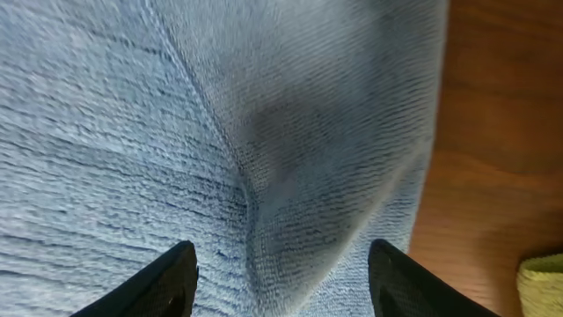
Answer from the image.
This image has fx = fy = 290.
Input: Am I closer to the lime-green cloth seen at 540,273 or to the sky-blue cloth seen at 217,121?
Output: The sky-blue cloth.
